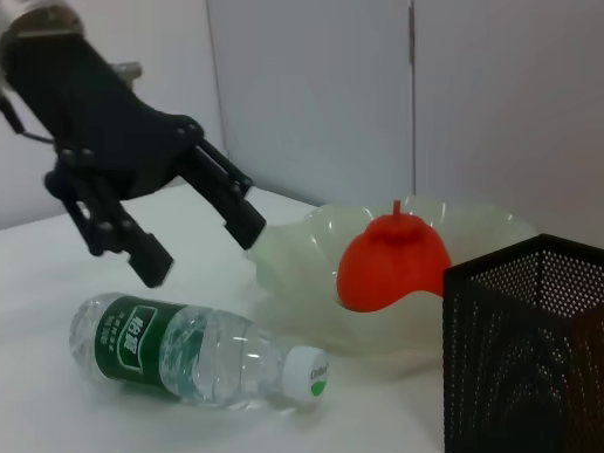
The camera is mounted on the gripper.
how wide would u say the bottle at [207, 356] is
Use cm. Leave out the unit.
5.8
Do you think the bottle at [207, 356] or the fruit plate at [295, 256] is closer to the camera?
bottle
